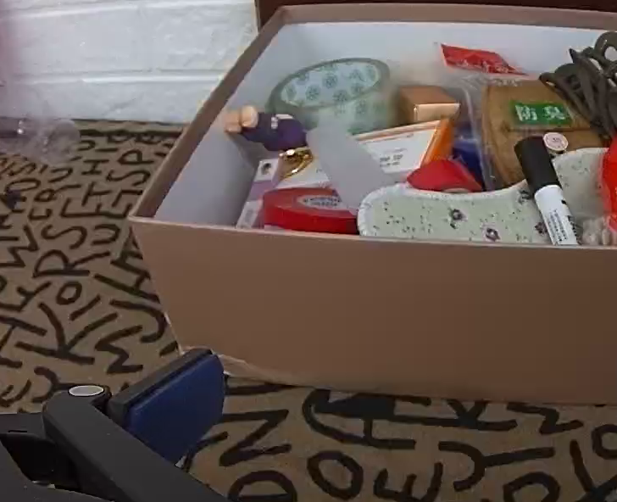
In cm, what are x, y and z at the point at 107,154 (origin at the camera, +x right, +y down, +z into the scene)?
(-19.0, -8.5, 56.6)

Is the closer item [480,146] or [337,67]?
[480,146]

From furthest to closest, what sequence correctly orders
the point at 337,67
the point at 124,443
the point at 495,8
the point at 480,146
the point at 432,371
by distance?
the point at 337,67
the point at 495,8
the point at 480,146
the point at 432,371
the point at 124,443

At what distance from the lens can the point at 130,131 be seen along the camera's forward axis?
1.949 feet

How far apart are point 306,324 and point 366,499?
0.093m

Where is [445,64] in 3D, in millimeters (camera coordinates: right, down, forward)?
(103, -143, 466)

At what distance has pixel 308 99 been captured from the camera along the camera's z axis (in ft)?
1.472

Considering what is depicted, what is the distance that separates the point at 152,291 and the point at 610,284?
296mm

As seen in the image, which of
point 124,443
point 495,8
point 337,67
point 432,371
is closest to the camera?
point 124,443

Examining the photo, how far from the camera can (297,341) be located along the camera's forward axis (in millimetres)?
323

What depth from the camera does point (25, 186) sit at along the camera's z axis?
1.791ft

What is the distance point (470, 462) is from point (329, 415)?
0.081 meters

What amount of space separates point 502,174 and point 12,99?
56.2 centimetres

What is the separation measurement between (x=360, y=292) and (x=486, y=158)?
14.1cm

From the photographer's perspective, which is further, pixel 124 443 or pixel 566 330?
pixel 566 330

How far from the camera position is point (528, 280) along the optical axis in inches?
10.04

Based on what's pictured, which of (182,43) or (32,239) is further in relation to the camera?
(182,43)

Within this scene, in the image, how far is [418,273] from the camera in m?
0.266

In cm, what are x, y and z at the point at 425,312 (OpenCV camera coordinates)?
(5.3, 2.8, 28.4)

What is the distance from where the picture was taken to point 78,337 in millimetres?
404

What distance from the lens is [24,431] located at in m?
0.095

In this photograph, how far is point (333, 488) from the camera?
0.306 meters

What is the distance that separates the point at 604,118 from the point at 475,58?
113mm
